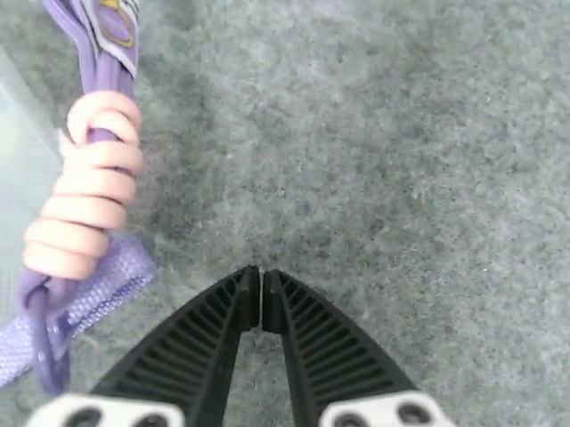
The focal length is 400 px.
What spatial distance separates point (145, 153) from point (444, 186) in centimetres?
10.8

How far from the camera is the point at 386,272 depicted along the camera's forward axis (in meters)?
0.141

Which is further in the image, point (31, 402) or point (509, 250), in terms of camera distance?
point (509, 250)

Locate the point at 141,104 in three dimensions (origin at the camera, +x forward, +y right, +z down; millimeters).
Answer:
(143, -54, -39)

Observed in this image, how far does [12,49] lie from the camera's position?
0.142 metres

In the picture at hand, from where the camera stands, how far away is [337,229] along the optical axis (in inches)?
5.58

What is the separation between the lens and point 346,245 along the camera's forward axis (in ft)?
0.463

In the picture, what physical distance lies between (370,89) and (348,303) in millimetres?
79

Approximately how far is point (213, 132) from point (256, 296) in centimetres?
6.1

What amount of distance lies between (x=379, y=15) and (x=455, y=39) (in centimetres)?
3.1

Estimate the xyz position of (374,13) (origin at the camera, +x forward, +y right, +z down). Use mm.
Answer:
(156, 31, -78)

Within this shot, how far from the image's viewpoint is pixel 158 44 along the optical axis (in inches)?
5.78

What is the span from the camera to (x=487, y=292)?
0.143m

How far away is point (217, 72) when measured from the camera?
0.147m

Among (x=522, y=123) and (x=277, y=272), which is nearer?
(x=277, y=272)

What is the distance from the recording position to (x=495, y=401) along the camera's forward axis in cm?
13.7

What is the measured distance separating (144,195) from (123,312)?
0.039 meters

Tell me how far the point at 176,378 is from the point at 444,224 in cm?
10.4

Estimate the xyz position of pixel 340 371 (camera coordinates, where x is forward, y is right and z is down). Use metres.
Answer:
(0.089, 0.010, 0.035)

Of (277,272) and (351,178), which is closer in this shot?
(277,272)

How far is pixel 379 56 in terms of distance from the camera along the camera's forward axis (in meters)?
0.153
